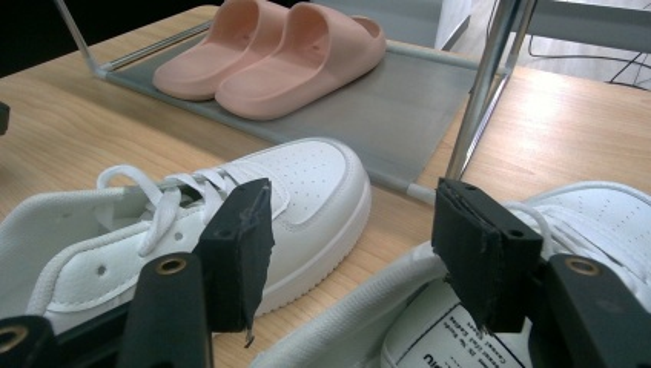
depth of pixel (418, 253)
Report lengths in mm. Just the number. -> 115
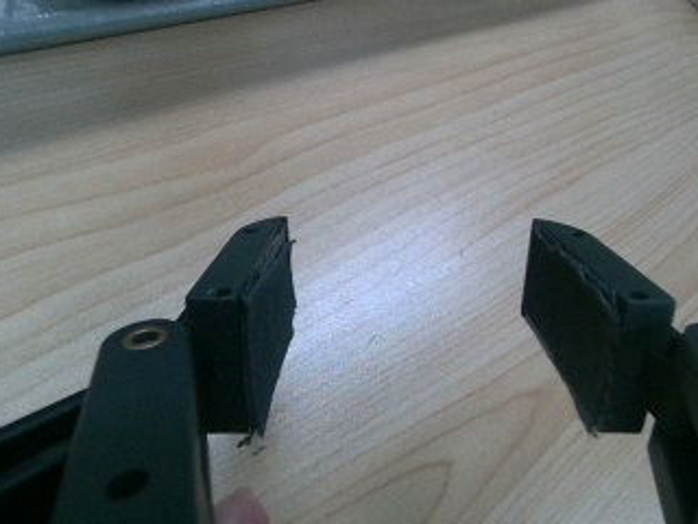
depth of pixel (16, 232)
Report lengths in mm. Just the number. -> 144
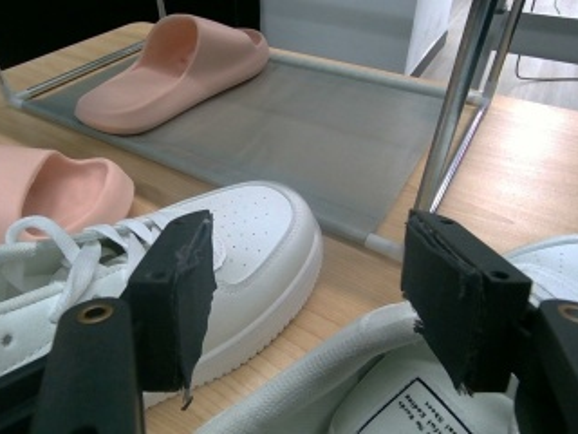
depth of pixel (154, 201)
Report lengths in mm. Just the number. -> 323
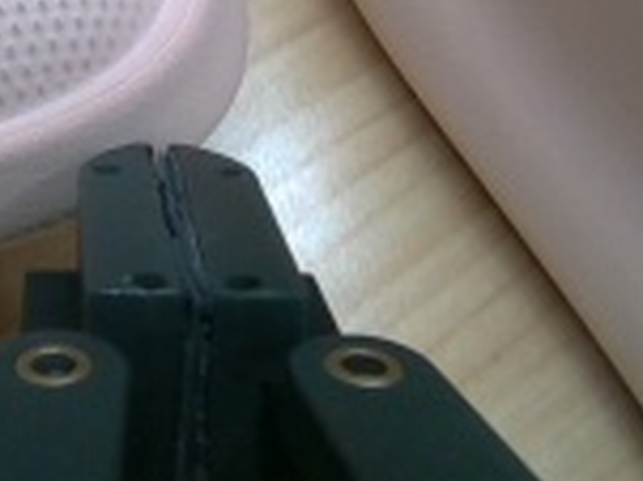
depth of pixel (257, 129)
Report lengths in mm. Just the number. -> 151
